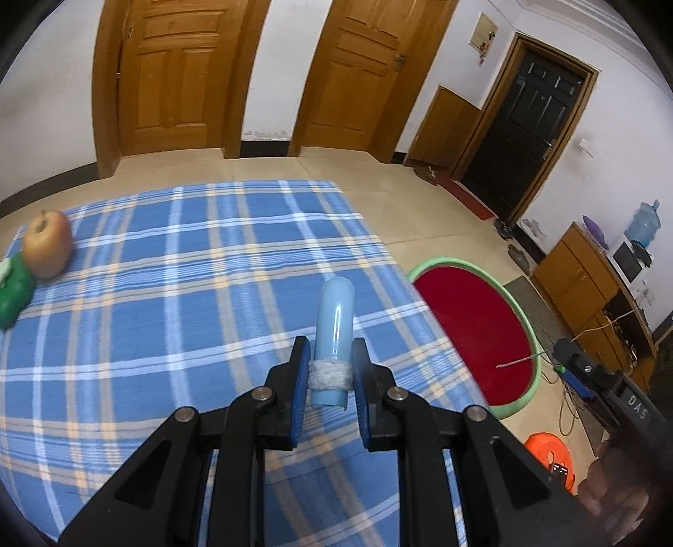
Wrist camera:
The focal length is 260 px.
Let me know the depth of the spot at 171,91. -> The camera is 108.6 centimetres from the spot at 171,91.
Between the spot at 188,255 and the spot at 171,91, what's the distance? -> My estimate is 171.6 centimetres.
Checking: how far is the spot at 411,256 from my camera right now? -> That's 129.5 centimetres.
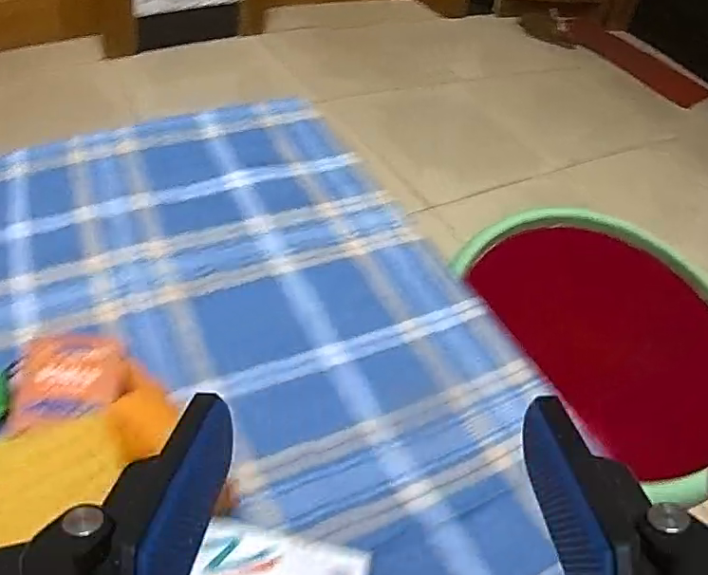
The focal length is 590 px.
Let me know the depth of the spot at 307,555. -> The camera is 20.7 centimetres from the spot at 307,555.
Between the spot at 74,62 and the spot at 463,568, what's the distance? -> My estimate is 180.3 centimetres.
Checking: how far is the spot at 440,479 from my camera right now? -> That's 25.8 centimetres.
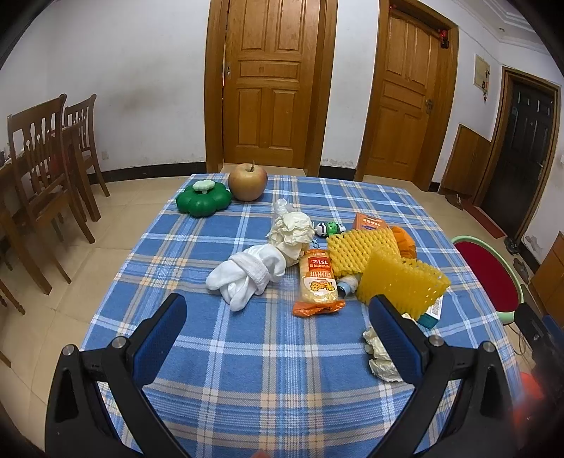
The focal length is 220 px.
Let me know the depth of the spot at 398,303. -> The camera is 18.1 centimetres from the spot at 398,303.
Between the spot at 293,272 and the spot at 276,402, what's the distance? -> My estimate is 15.1 centimetres.
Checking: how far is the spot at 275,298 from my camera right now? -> That's 22.2 centimetres.
